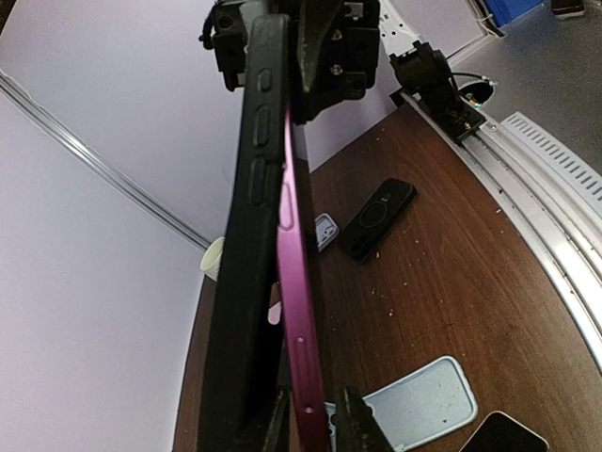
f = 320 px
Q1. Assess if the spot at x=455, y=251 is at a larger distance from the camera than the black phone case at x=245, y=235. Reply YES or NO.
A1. YES

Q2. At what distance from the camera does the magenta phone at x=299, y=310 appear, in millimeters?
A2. 75 mm

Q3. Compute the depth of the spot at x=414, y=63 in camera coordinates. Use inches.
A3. 17.1 in

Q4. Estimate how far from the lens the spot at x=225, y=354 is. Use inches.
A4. 2.8 in

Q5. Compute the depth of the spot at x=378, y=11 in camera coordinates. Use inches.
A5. 6.1 in

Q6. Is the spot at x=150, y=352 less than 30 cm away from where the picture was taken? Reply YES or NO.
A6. NO

